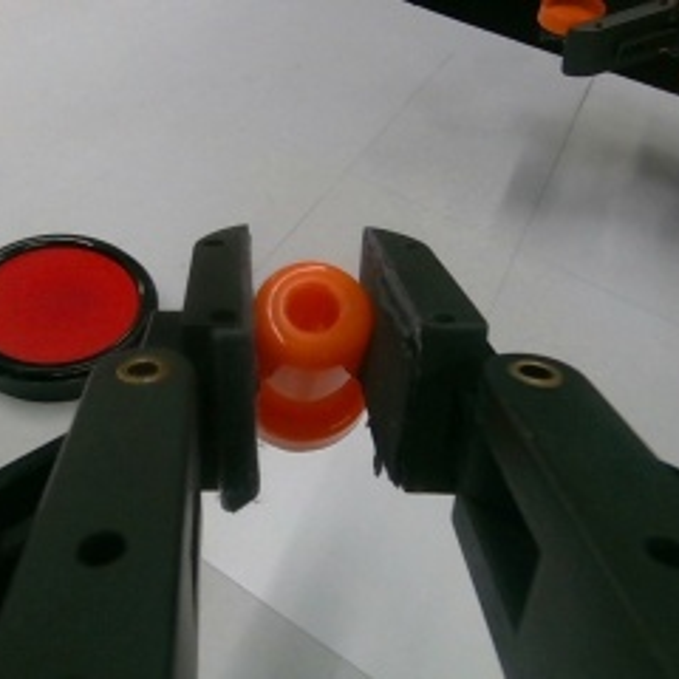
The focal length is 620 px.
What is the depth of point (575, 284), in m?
0.280
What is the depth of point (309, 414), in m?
0.101
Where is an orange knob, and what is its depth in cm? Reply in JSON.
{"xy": [309, 301], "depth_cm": 9.9}
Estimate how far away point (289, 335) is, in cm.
9.6
